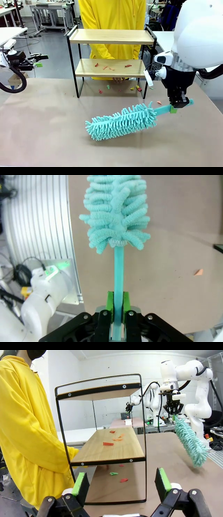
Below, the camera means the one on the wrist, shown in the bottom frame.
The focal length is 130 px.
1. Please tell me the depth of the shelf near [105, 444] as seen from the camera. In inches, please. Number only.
17.0
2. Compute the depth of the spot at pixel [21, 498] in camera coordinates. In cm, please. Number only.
140.4
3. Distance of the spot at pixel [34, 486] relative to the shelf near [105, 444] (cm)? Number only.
30.1
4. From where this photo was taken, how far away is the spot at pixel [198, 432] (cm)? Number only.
83.0
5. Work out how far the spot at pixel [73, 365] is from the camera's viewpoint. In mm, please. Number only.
2779
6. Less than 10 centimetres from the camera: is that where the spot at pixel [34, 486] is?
No
